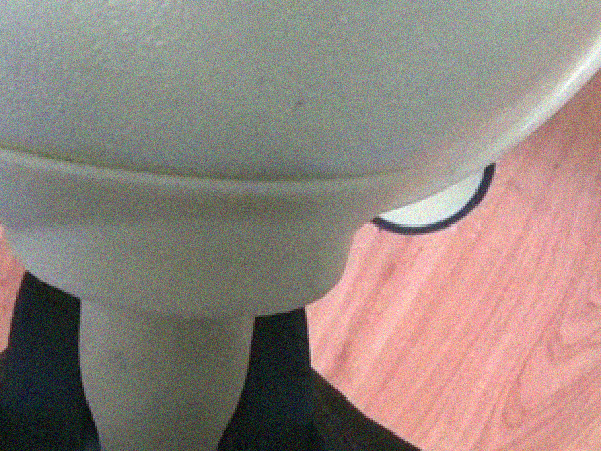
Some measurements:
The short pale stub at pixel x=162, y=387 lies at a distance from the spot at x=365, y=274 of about 26.9 cm.
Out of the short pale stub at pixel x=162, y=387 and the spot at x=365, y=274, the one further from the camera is the spot at x=365, y=274.
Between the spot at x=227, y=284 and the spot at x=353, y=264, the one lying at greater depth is the spot at x=353, y=264.
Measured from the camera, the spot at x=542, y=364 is 35.1 cm away.
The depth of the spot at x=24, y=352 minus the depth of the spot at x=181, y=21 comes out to 4.3 cm.
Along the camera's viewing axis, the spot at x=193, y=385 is 9.1 cm out.
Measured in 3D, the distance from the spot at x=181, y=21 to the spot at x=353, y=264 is 30.3 cm.
